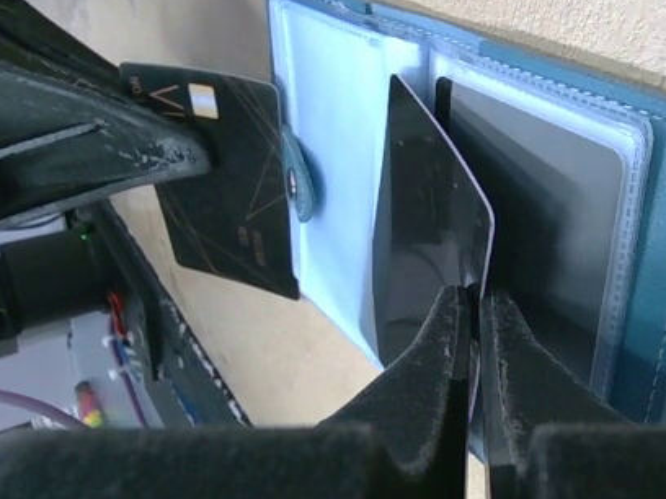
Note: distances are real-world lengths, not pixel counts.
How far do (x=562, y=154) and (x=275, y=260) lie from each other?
0.142 m

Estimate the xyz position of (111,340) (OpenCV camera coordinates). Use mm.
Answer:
(-175, 73, 630)

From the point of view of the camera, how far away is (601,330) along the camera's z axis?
12.4 centimetres

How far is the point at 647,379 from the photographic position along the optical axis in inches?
4.65

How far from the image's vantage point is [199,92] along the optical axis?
0.233 meters

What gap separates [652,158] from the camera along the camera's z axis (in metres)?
0.106

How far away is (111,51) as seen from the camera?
0.425 m

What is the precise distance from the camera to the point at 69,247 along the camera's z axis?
1.725 ft

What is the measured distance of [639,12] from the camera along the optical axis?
0.350ft

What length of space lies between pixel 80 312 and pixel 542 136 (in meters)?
0.462

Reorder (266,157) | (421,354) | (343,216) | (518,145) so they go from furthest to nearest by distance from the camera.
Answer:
1. (266,157)
2. (343,216)
3. (518,145)
4. (421,354)

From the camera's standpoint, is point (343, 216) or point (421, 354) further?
point (343, 216)

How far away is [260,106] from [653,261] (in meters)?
0.143

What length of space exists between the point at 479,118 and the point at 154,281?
14.40 inches

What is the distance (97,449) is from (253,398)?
33.1cm

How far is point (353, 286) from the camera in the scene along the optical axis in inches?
8.17

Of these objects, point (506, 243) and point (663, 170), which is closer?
point (663, 170)

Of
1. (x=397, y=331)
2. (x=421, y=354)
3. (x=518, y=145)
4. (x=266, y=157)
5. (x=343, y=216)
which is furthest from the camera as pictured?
(x=266, y=157)

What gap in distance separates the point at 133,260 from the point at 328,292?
1.011ft

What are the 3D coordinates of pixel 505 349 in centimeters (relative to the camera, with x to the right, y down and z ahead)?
(2.5, 1.5, 10.2)

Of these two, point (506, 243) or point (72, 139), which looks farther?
point (72, 139)

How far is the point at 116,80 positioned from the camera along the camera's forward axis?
0.240 meters

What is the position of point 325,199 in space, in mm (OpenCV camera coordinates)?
(-1, -14, 209)
